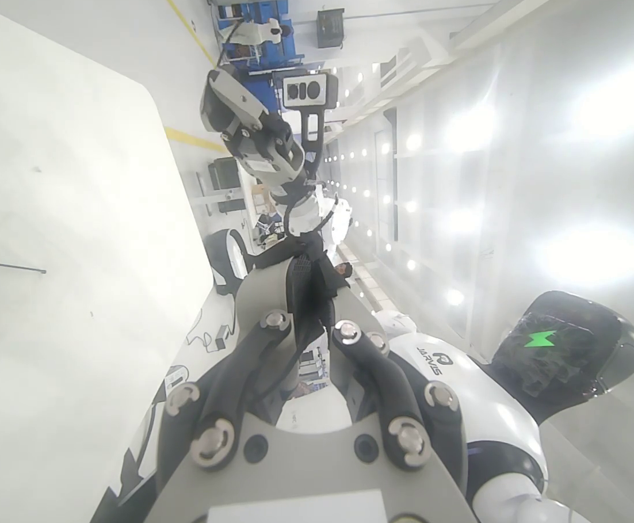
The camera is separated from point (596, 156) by 127.8 in.
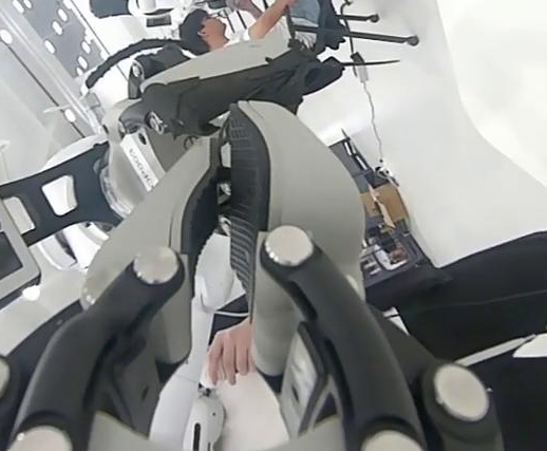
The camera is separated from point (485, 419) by 3.0 in.
